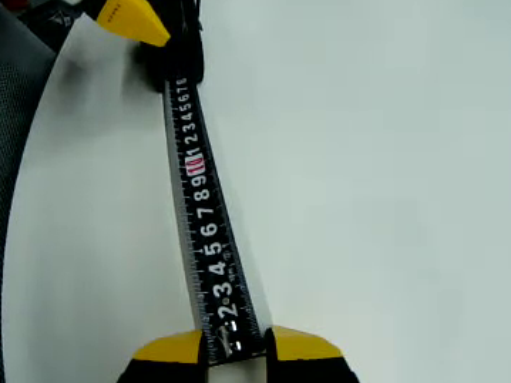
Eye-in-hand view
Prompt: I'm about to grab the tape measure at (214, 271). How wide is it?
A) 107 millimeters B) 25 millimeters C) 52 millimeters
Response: B

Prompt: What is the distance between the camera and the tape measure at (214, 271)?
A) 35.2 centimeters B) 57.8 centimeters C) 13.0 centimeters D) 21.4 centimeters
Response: C

